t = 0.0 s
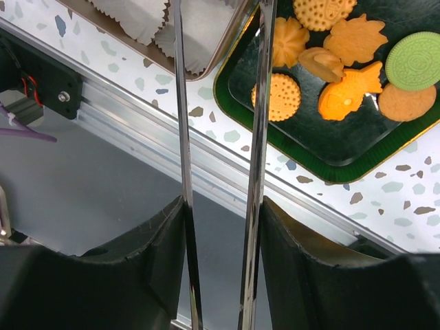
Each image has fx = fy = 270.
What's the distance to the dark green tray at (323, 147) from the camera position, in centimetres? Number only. 29.5
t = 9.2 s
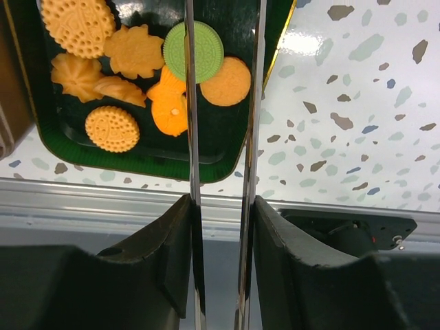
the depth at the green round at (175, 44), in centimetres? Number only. 19.7
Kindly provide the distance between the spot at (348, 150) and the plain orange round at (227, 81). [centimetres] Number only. 15.9
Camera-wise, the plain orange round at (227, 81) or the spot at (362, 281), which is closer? spot at (362, 281)
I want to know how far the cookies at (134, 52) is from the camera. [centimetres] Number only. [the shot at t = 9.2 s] 19.5
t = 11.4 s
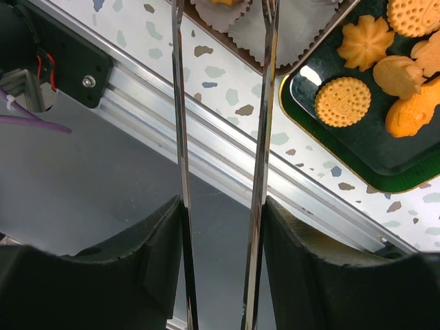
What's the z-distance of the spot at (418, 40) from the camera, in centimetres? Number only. 21.6
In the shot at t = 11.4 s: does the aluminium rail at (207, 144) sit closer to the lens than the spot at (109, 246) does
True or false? False.
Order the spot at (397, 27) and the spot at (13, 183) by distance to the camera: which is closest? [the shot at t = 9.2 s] spot at (397, 27)
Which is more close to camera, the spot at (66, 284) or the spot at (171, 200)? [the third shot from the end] spot at (66, 284)
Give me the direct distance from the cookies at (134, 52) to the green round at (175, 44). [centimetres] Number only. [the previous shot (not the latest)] 3.0
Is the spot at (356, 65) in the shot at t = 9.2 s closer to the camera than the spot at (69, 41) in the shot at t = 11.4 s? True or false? True.
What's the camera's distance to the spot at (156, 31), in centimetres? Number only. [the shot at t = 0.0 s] 24.3
